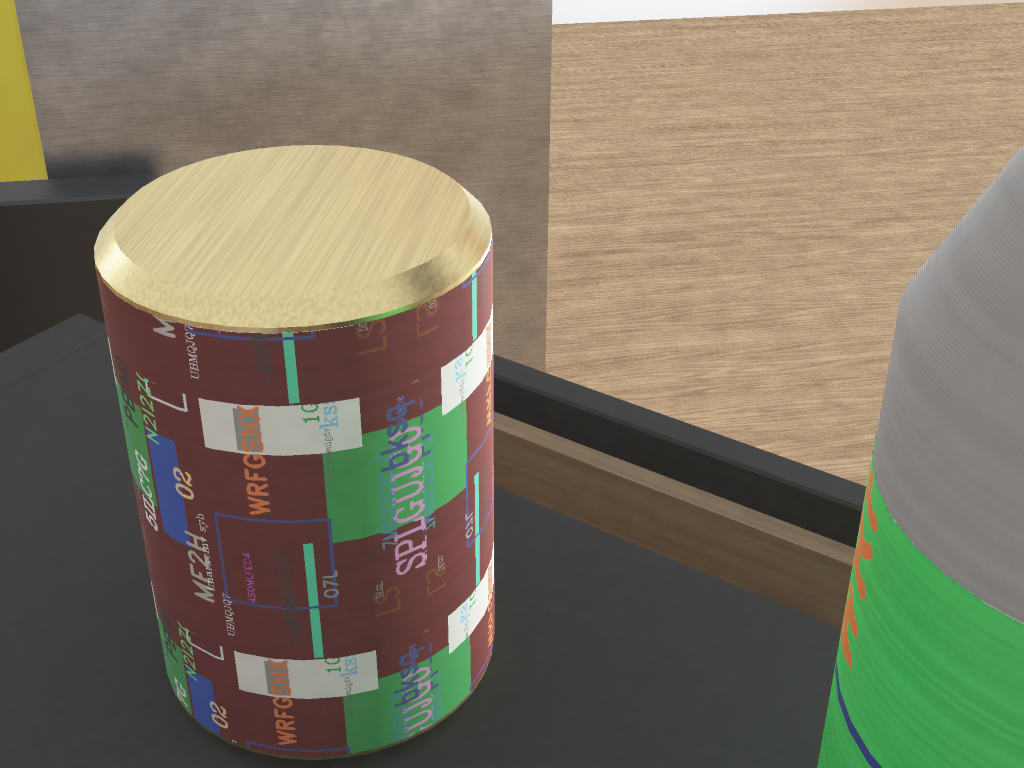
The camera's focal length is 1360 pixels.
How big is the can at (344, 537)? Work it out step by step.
Physical size ≈ 12.6 cm
Edge pixels: (275, 147), (382, 749)
Size in the image = sqrt((382 - 275)^2 + (749 - 147)^2) = 611 px
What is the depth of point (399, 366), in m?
0.237
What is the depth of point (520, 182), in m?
1.857
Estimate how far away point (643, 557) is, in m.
0.342
